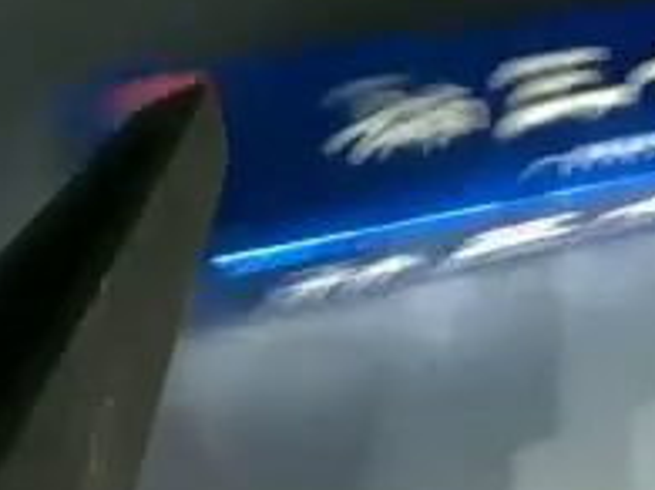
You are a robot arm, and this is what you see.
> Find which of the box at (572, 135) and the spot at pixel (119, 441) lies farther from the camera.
The box at (572, 135).
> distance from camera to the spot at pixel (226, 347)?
0.256 m.
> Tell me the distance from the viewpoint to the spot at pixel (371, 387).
0.254 m.
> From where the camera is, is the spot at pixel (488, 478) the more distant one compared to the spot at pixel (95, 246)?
Yes.
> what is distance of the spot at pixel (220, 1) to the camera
0.286 m.
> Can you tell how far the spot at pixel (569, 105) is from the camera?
0.216 m.
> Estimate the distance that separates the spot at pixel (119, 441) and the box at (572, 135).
0.133 m.
